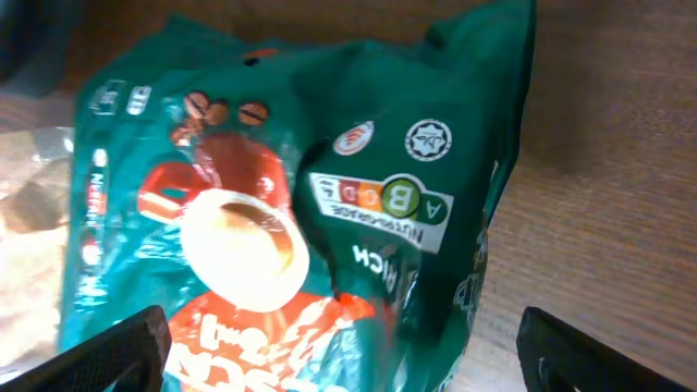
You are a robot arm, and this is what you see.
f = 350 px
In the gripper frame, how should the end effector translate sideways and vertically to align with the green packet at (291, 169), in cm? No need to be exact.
Move the gripper 2 cm left and 3 cm up.

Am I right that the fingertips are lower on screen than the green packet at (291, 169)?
Yes.

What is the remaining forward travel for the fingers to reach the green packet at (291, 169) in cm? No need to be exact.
About 4 cm along the axis.

